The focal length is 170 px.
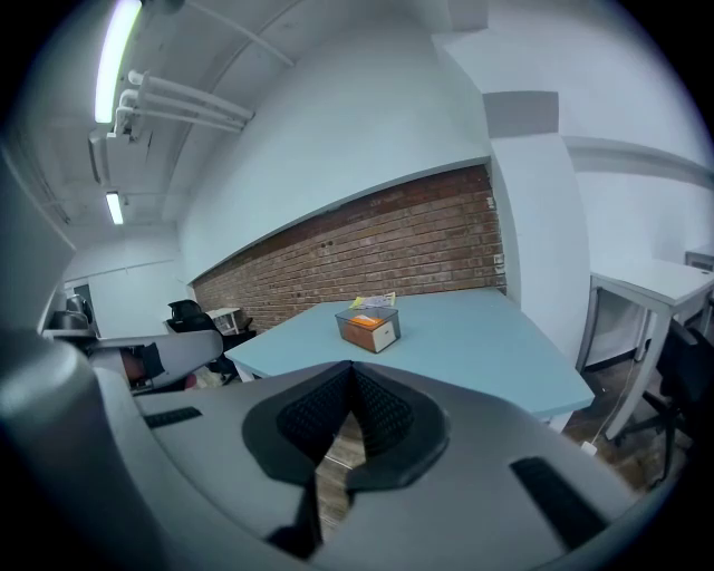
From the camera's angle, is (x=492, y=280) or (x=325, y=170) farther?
(x=325, y=170)

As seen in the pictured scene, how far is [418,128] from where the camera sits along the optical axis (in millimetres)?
679

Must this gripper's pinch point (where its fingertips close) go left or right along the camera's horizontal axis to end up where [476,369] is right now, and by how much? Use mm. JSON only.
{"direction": "right", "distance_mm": 292}

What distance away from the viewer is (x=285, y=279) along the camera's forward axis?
4.943ft

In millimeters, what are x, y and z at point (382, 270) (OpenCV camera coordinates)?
(182, -67, 1078)

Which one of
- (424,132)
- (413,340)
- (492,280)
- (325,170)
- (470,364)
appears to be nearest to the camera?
(470,364)

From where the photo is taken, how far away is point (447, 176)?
30.93 inches

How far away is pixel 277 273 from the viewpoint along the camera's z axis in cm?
154.7

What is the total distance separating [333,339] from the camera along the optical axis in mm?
650

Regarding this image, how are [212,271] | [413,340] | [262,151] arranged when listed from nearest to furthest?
1. [413,340]
2. [262,151]
3. [212,271]

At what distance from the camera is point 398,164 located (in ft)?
2.538

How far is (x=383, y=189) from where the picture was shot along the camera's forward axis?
2.972 feet

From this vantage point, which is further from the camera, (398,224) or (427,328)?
(398,224)

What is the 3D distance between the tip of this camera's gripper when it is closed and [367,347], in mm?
436

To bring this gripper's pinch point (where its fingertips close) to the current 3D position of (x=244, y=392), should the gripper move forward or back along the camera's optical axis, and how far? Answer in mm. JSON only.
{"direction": "back", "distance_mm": 49}

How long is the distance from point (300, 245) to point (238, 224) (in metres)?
0.837

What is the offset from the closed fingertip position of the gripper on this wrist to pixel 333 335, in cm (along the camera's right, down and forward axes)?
(-8.1, 17.6, 58.1)

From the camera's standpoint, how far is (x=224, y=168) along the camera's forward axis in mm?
1513

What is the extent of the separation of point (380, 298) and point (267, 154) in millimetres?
1520

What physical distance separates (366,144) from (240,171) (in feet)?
4.612

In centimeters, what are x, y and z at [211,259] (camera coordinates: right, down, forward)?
(-205.8, -31.1, 200.6)

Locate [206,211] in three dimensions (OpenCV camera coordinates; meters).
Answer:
(-2.115, -1.002, 1.872)

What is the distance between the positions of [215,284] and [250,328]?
1.148 metres

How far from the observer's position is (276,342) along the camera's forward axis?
704 mm

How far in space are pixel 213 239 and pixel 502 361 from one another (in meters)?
2.836

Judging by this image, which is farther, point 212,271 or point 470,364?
point 212,271

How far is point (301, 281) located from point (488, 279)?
1349 millimetres
